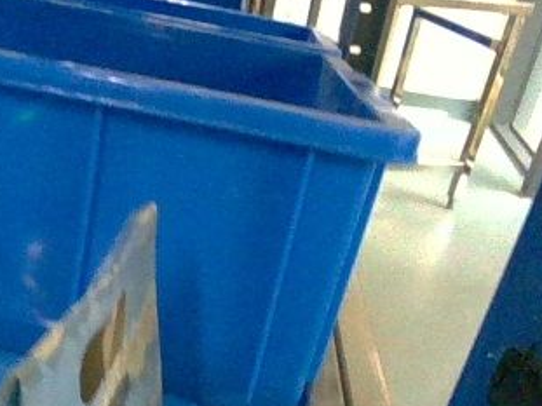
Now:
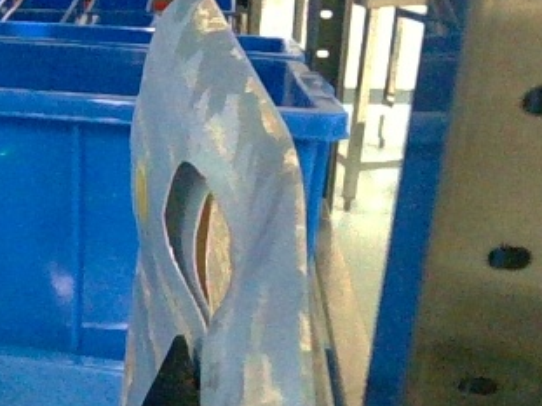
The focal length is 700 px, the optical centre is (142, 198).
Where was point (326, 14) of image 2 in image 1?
[366, 8]
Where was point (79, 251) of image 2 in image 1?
[76, 247]
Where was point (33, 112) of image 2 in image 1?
[44, 84]
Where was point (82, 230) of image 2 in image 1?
[83, 225]
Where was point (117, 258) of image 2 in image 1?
hidden
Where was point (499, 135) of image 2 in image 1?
out of view
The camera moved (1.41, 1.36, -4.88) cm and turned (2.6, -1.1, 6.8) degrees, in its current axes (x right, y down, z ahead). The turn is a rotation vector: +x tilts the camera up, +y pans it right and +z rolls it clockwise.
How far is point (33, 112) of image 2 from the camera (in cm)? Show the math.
In image 1: (44, 84)
Lens distortion: small
With the camera's turn undone = (44, 84) rotated by (-2.6, 1.1, -6.8) degrees = (47, 128)
Shift in y = 128 − 112 = 16 px
Pixels from centre = 128 − 198 = -70 px
Depth = (focal length × move down − pixels from centre × move ahead) ÷ shift = (700 × 1.36 − (-70) × (-4.88)) ÷ 16 = (952 − 341.6) ÷ 16 = 610.4 ÷ 16 = 38.1 cm
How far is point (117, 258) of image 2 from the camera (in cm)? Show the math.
In image 1: hidden, so can't triangulate
Estimated depth ≈ 40.5 cm
